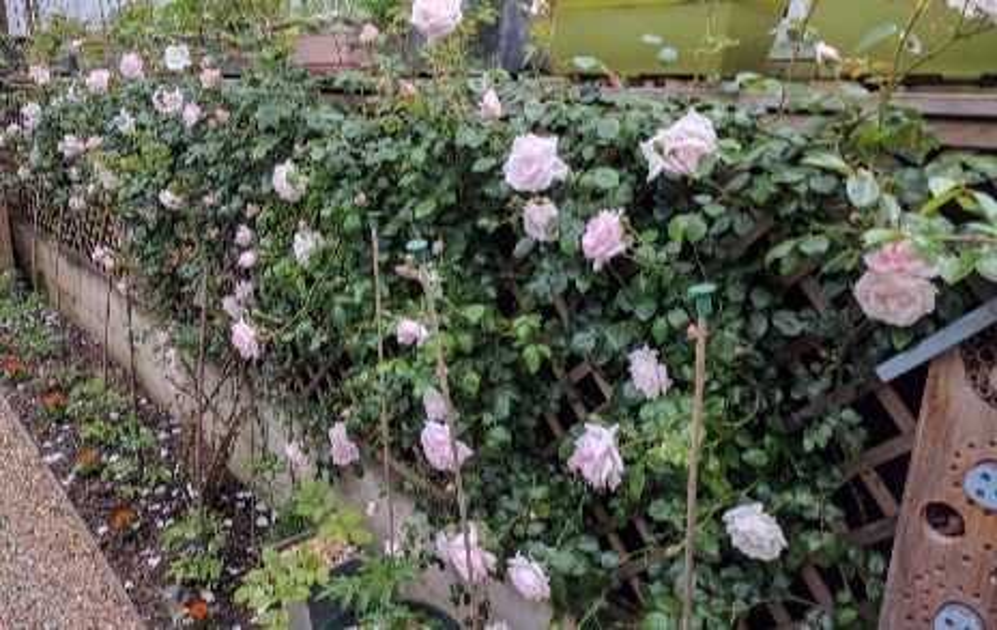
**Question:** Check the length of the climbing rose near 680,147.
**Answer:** 0.10 metres

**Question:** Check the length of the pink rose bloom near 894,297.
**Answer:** 0.09 metres

